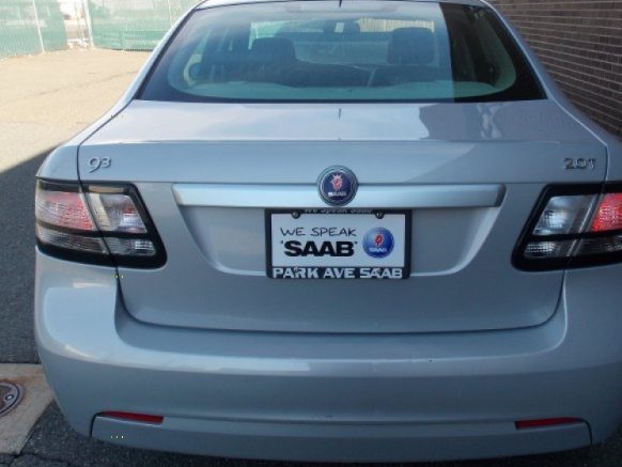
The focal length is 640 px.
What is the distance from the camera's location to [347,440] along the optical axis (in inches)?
67.1

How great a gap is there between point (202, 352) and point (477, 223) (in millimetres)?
778

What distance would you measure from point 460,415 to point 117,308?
0.95 metres

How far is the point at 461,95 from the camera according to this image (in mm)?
2087

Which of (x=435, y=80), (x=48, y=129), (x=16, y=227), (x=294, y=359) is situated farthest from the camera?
(x=48, y=129)

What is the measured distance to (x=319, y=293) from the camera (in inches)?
65.4

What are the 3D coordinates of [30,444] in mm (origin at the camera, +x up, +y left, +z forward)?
(-780, 1039, 2405)

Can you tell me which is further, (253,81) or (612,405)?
(253,81)

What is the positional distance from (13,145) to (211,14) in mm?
5645

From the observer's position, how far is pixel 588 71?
6076 mm

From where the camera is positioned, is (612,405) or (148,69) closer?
(612,405)

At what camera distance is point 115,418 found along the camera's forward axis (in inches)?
69.7

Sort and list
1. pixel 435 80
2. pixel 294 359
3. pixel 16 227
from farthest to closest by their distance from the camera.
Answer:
pixel 16 227
pixel 435 80
pixel 294 359

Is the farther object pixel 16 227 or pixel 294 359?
pixel 16 227

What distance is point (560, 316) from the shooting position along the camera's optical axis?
1.67 m

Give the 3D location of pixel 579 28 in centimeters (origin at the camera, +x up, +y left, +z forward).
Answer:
(205, -269, 630)

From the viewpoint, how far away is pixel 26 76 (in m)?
14.8

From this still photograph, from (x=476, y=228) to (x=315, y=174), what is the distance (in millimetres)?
431

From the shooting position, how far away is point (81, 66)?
1716 centimetres

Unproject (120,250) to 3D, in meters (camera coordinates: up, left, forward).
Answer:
(-0.04, 0.50, 1.70)

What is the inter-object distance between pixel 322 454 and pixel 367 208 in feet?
2.25

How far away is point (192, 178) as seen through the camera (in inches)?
63.3

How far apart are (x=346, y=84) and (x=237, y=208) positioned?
796 millimetres
